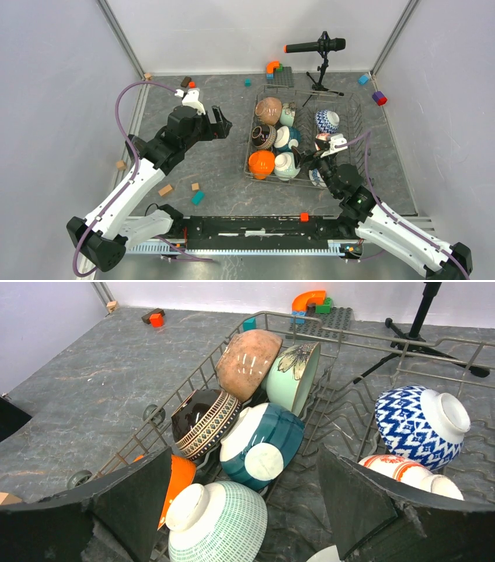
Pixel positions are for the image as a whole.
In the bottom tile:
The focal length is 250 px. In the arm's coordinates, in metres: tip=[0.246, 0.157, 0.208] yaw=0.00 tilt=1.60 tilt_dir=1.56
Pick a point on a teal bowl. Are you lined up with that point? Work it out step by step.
Teal bowl: at (262, 442)
Where the gripper would land if lowered straight down: (262, 519)
Gap right in the image ≈ 0.006 m
Gap up in the image ≈ 0.071 m
Image right, in the arm's axes = (cos(yaw), sin(yaw)) = (cos(0.00), sin(0.00)) = (1.000, 0.000)
Image up, in the arm's axes = (-sin(yaw), cos(yaw)) = (0.000, 1.000)
Move = gap right × image right + gap up × image up = 0.006 × (1.000, 0.000) + 0.071 × (0.000, 1.000) = (0.006, 0.071) m
Goal = tip + move = (0.246, 0.157) + (0.006, 0.071) = (0.252, 0.228) m
Length of the move = √(0.006² + 0.071²) = 0.071 m
Lined up (within 0.02 m)? 0.071 ≥ 0.02, so no
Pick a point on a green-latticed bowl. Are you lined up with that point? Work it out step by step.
Green-latticed bowl: at (219, 521)
Where the gripper would land if lowered straight down: (262, 519)
Gap right in the image ≈ -0.036 m
Gap up in the image ≈ -0.007 m
Image right, in the arm's axes = (cos(yaw), sin(yaw)) = (cos(0.00), sin(0.00)) = (1.000, 0.000)
Image up, in the arm's axes = (-sin(yaw), cos(yaw)) = (0.000, 1.000)
Move = gap right × image right + gap up × image up = -0.036 × (1.000, 0.000) + (-0.007) × (0.000, 1.000) = (-0.036, -0.007) m
Goal = tip + move = (0.246, 0.157) + (-0.036, -0.007) = (0.210, 0.150) m
Length of the move = √((-0.036)² + (-0.007)²) = 0.037 m
Lined up (within 0.02 m)? 0.037 ≥ 0.02, so no
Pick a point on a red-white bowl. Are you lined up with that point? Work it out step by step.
Red-white bowl: at (403, 468)
Where the gripper would land if lowered straight down: (262, 519)
Gap right in the image ≈ 0.137 m
Gap up in the image ≈ 0.036 m
Image right, in the arm's axes = (cos(yaw), sin(yaw)) = (cos(0.00), sin(0.00)) = (1.000, 0.000)
Image up, in the arm's axes = (-sin(yaw), cos(yaw)) = (0.000, 1.000)
Move = gap right × image right + gap up × image up = 0.137 × (1.000, 0.000) + 0.036 × (0.000, 1.000) = (0.137, 0.036) m
Goal = tip + move = (0.246, 0.157) + (0.137, 0.036) = (0.383, 0.193) m
Length of the move = √(0.137² + 0.036²) = 0.142 m
Lined up (within 0.02 m)? 0.142 ≥ 0.02, so no
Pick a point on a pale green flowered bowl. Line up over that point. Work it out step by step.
Pale green flowered bowl: at (295, 369)
Where the gripper would land if lowered straight down: (262, 519)
Gap right in the image ≈ 0.052 m
Gap up in the image ≈ 0.170 m
Image right, in the arm's axes = (cos(yaw), sin(yaw)) = (cos(0.00), sin(0.00)) = (1.000, 0.000)
Image up, in the arm's axes = (-sin(yaw), cos(yaw)) = (0.000, 1.000)
Move = gap right × image right + gap up × image up = 0.052 × (1.000, 0.000) + 0.170 × (0.000, 1.000) = (0.052, 0.170) m
Goal = tip + move = (0.246, 0.157) + (0.052, 0.170) = (0.298, 0.327) m
Length of the move = √(0.052² + 0.170²) = 0.178 m
Lined up to begin with (within 0.02 m)? 0.178 ≥ 0.02, so no
